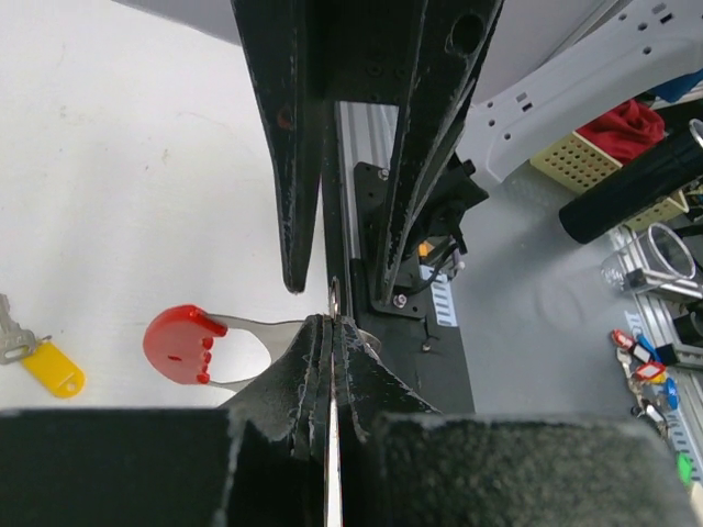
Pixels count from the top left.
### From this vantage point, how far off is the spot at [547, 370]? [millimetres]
~576 mm

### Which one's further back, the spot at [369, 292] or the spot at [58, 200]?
The spot at [369, 292]

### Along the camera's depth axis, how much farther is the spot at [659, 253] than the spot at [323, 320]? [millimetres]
~578 mm

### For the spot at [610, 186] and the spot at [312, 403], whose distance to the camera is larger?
The spot at [610, 186]

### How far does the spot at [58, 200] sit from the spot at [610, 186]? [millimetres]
~696 mm

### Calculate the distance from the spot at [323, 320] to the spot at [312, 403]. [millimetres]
~57 mm

